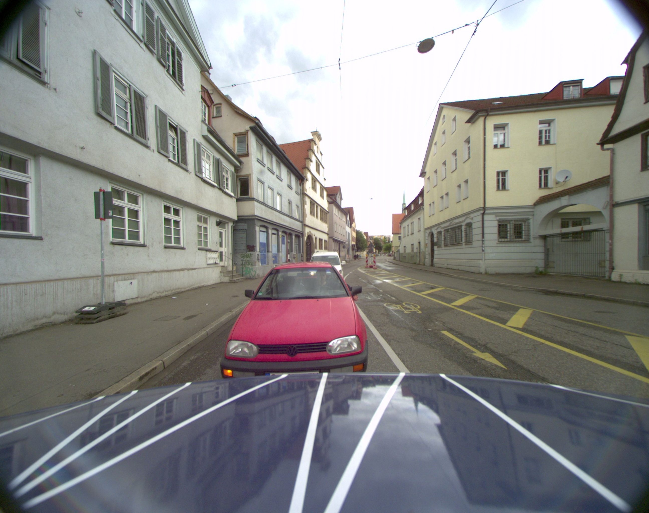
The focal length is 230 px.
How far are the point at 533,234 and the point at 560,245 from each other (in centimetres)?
183

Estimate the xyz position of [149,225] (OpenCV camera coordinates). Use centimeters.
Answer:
(-577, -111, 746)

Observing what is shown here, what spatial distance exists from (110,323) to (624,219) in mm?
19119

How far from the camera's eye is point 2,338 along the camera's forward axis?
396 centimetres

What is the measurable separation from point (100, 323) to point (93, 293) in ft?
3.36

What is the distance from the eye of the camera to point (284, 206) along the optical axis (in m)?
19.2

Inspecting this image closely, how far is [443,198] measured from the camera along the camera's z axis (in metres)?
22.2

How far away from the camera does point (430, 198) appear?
82.4 feet

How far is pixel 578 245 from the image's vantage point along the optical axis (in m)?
14.8

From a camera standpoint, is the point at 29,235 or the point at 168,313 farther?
the point at 168,313

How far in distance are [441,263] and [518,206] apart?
27.6 ft

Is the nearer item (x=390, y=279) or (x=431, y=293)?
(x=431, y=293)

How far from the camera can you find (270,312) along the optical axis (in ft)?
10.2

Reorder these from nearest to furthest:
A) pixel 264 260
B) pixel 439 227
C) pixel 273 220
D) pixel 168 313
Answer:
pixel 168 313 → pixel 264 260 → pixel 273 220 → pixel 439 227

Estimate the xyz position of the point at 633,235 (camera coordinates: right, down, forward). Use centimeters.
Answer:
(1323, -101, 980)

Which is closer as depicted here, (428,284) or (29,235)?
(29,235)

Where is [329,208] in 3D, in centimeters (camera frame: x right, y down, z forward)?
(54, -837, 3751)

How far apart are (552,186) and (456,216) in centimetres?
577

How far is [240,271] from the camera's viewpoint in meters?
14.4

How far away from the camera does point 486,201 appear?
50.1 ft

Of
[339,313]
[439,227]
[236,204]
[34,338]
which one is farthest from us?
[439,227]

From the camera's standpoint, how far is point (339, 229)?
137ft

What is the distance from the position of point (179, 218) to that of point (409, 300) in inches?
369
